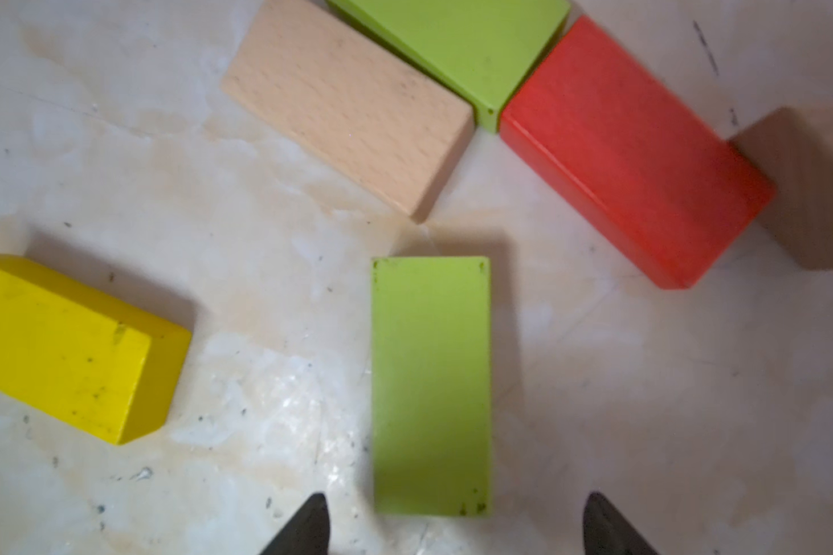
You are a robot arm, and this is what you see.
In a mirror-image copy of the picture, is the lime green block located at (429, 295) farther right than the red block located at (600, 129)?
Answer: yes
Suppose a caption reads 'the tan block located at (387, 126) appears on the right side of the red block located at (600, 129)'. Is the caption in error?
Answer: yes
If y coordinates were measured upward from the bottom edge of the photo, which of the lime green block located at (429, 295) or the red block located at (600, 129) would have the larger y?
Answer: the red block
